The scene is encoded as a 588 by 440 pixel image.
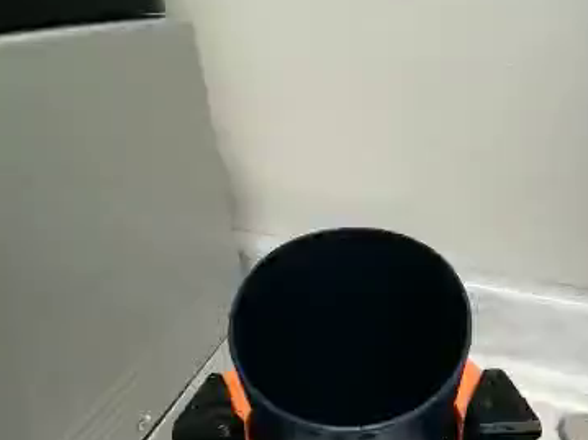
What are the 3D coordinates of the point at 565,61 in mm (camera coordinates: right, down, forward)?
(209, -122, 297)

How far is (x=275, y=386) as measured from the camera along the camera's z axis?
0.503 feet

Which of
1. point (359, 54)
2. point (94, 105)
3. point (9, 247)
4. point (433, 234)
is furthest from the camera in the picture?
point (433, 234)

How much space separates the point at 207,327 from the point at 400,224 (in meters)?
0.23

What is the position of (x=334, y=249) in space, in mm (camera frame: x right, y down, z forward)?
(15, 11, 143)

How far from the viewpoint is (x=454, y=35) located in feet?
1.07

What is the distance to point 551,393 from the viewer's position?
353 millimetres

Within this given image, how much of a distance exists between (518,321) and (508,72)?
23.7cm

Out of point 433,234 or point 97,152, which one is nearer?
point 97,152

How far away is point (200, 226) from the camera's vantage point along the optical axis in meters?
0.38

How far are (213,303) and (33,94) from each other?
9.16 inches

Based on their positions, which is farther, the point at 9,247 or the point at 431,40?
the point at 431,40

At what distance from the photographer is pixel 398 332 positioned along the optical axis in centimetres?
14.9

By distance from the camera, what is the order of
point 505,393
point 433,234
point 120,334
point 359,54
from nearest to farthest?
point 505,393, point 120,334, point 359,54, point 433,234

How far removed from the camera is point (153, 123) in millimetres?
317

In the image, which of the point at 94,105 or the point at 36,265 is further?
the point at 94,105

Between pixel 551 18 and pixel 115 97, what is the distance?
311 mm

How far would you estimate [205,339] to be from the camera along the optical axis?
15.86 inches

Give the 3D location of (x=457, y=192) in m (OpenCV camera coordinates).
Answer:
(0.160, -0.027, 0.375)

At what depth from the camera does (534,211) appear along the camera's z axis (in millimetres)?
349

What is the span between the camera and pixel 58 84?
0.827 feet

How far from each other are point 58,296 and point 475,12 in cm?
35.5

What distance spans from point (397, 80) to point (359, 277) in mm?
266
